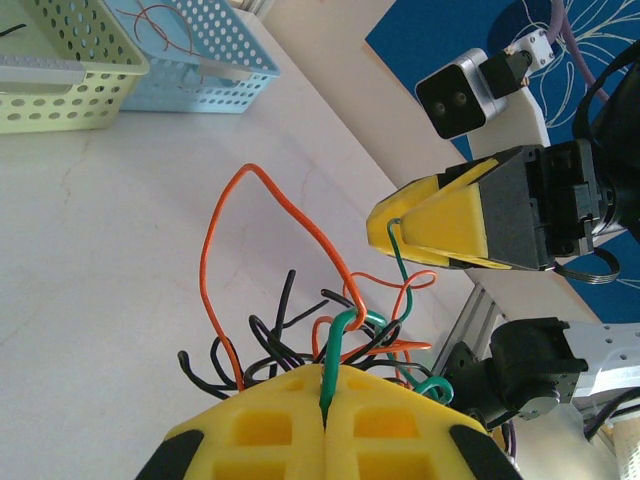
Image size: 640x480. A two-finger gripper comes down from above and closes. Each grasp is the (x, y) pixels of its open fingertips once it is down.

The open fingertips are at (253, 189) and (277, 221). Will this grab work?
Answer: Yes

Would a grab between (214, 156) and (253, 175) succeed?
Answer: No

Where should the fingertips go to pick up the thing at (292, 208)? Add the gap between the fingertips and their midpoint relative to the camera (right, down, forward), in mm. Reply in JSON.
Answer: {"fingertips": [[247, 197], [283, 213]], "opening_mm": 30, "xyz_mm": [-39, -24, 278]}

